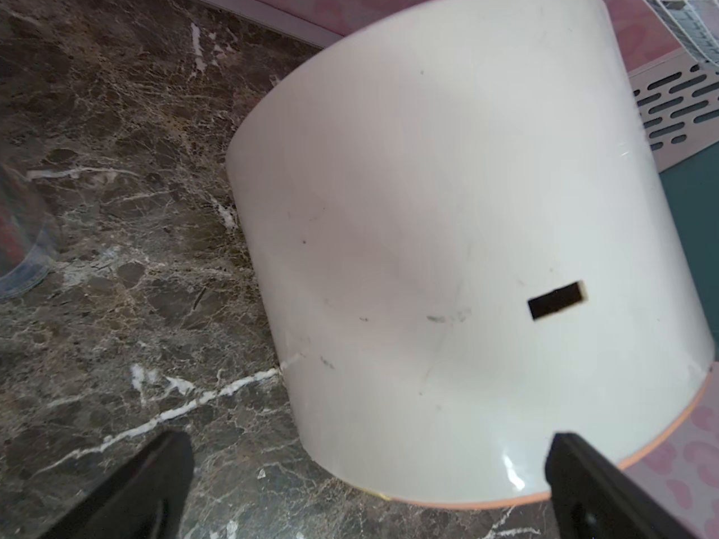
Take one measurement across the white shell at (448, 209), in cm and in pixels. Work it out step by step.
Physical size: about 17.3 cm
Opposite edges: (387, 18), (541, 498)
Apparent size = sqrt((541 - 387)^2 + (498 - 18)^2) = 504 px
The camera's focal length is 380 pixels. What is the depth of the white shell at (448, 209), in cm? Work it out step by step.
Distance from the camera = focal length * physical size / apparent size = 380 * 17.3 / 504 = 13.0 cm
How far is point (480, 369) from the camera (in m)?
0.139
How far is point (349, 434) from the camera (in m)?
0.165
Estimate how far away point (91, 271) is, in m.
0.259
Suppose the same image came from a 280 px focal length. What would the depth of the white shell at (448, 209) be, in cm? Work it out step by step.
Distance from the camera = focal length * physical size / apparent size = 280 * 17.3 / 504 = 9.6 cm
